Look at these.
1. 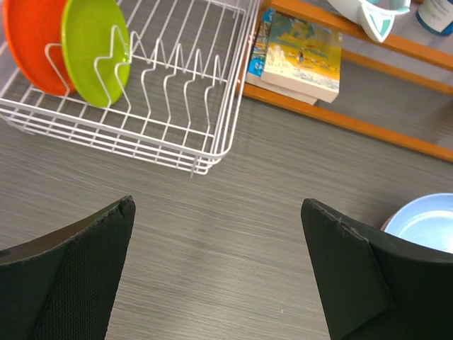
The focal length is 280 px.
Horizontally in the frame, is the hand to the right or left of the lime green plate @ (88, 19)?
Right.
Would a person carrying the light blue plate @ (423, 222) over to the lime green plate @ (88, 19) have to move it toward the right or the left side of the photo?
Left.
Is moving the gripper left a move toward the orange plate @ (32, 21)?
Yes.
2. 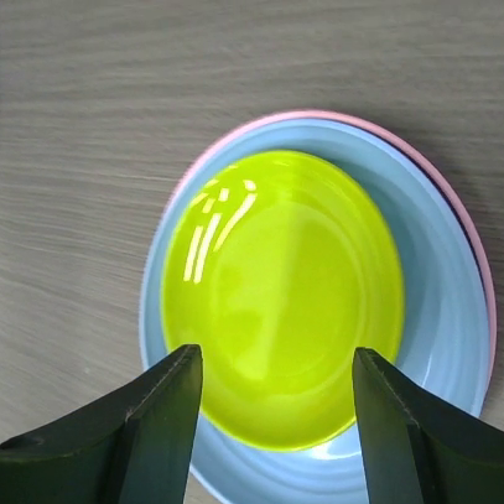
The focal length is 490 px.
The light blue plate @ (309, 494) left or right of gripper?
Right.
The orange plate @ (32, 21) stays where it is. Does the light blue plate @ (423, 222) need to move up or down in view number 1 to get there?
Up.
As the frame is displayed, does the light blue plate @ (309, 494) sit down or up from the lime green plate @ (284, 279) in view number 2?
Down.
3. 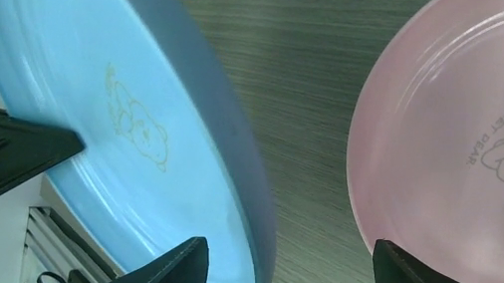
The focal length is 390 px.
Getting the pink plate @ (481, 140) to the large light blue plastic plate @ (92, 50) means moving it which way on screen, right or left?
Left.
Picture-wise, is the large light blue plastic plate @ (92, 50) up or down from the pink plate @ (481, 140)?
Up.
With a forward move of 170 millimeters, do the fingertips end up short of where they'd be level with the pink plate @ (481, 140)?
No.
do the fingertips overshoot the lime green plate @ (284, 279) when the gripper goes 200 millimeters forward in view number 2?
Yes.
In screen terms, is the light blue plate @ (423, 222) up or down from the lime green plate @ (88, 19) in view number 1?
Down.
